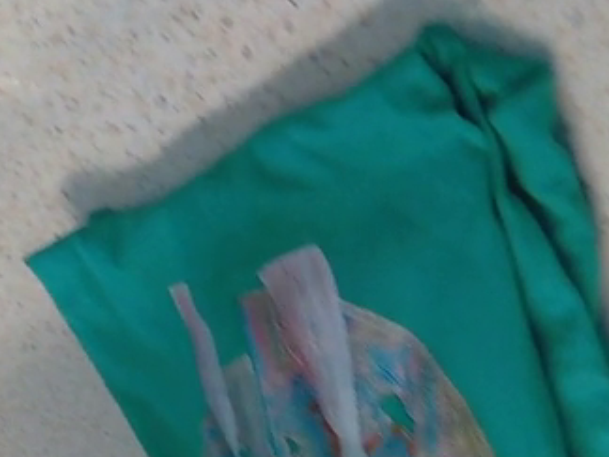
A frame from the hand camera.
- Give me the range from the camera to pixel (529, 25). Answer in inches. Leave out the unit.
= 7.1
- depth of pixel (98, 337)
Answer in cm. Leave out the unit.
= 30.5
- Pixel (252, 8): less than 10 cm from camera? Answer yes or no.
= no
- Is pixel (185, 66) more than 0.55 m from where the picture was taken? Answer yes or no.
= no
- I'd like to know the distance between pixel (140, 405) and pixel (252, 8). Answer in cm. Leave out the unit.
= 16.7
